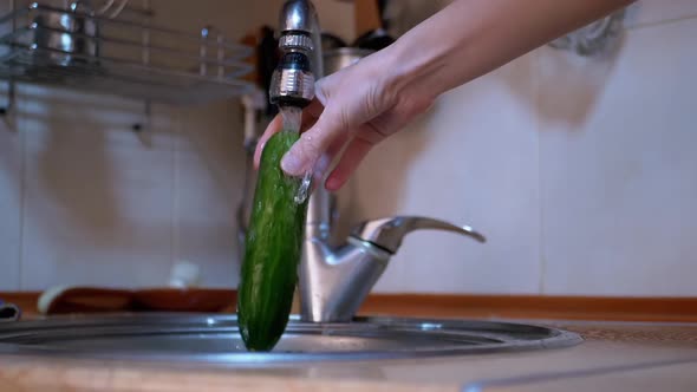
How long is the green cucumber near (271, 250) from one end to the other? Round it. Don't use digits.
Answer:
Eighteen centimetres
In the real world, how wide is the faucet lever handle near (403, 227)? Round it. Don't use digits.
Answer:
Four centimetres
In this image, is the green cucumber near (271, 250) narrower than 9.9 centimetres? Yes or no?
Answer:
Yes
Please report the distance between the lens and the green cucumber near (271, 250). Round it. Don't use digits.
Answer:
One hundred two centimetres
